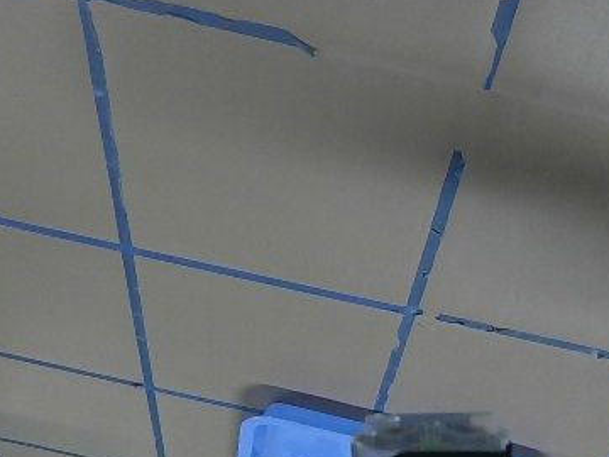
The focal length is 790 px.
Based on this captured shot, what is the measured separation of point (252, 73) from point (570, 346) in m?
0.344

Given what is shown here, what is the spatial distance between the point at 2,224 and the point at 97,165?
13.5 centimetres

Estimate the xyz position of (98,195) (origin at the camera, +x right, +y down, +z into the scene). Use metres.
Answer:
(-0.155, -0.025, 0.612)

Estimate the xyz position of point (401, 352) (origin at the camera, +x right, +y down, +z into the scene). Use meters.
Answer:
(0.086, 0.110, 0.690)

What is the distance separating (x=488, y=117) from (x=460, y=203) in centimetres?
8.0

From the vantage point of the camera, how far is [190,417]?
87.6cm

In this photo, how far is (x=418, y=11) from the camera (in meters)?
0.430

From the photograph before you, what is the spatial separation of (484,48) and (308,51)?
103 mm

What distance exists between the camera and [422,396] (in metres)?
0.738

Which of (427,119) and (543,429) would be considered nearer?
(427,119)

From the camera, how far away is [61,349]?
2.674 feet

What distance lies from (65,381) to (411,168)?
0.525 metres

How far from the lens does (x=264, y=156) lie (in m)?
0.541

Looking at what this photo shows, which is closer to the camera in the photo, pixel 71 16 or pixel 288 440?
pixel 71 16

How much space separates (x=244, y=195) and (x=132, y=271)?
0.159 meters

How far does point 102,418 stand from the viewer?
0.927 metres

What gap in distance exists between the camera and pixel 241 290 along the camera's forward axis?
0.669m

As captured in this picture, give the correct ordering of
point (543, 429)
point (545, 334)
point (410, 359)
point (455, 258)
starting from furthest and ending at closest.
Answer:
point (543, 429) > point (410, 359) > point (545, 334) > point (455, 258)

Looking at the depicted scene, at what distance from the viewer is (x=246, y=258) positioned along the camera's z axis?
2.073 ft

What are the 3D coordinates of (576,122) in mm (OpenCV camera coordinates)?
(162, -63, 461)

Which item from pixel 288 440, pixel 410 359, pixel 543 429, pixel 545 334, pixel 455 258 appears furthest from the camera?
pixel 288 440

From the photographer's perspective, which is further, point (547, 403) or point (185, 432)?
point (185, 432)

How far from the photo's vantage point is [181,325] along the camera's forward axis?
73.2cm
